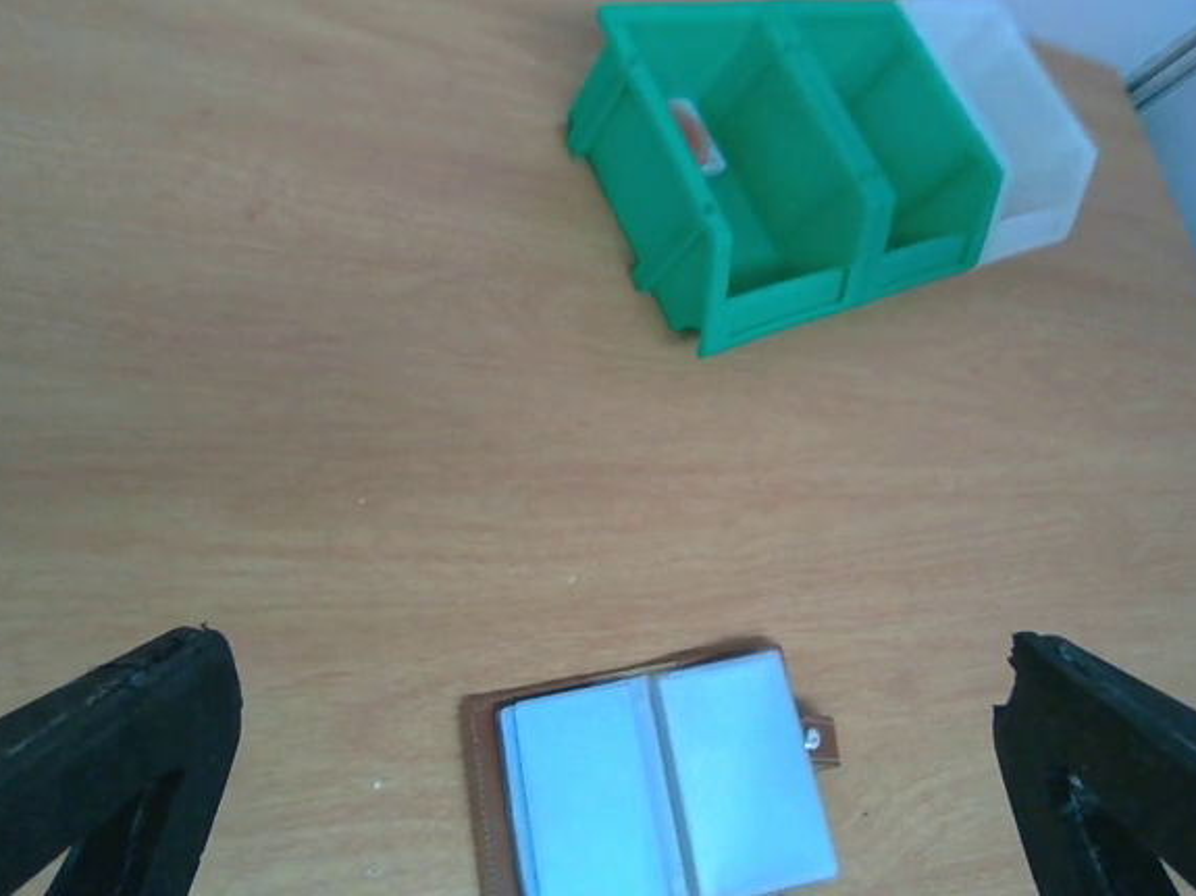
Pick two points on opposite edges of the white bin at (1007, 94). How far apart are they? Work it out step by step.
Physical size ≈ 18.6 cm
Edges: (974, 1), (1050, 245)
Size in the image = sqrt((1050 - 974)^2 + (245 - 1)^2) = 256 px
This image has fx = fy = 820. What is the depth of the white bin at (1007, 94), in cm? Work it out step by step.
Depth = focal length * physical size / size in the image = 820 * 18.6 / 256 = 59.6 cm
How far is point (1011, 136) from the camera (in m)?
0.594
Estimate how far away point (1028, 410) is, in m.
0.549
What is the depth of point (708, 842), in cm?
33.4
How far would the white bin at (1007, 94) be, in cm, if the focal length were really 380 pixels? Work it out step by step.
Depth = focal length * physical size / size in the image = 380 * 18.6 / 256 = 27.6 cm
